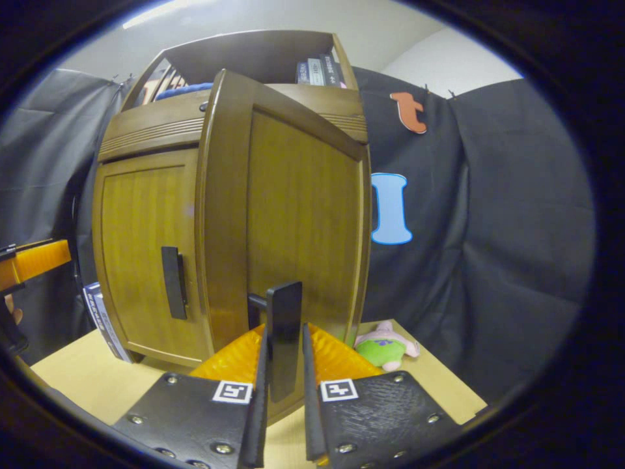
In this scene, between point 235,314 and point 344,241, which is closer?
point 235,314

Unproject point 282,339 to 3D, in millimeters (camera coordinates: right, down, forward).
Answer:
(-20, 86, 132)

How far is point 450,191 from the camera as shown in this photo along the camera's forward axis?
80.6 centimetres

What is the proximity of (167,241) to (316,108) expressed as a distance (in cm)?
37.6

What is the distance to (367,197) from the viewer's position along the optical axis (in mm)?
344

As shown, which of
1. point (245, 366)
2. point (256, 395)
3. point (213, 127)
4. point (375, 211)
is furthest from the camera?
point (375, 211)

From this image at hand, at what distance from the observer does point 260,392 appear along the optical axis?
0.203 feet

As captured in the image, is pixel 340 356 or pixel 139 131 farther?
pixel 139 131

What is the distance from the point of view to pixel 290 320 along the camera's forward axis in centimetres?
14.3

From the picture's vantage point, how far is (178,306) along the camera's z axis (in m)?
0.28

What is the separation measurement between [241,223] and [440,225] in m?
0.90

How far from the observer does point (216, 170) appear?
0.15 m

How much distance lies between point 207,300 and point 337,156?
270 millimetres

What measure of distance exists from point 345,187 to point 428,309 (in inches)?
36.12

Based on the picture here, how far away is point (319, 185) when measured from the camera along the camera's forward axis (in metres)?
0.27

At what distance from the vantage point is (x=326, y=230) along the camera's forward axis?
0.28 m

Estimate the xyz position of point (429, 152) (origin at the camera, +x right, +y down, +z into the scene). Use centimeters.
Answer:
(55.5, -42.6, 79.2)
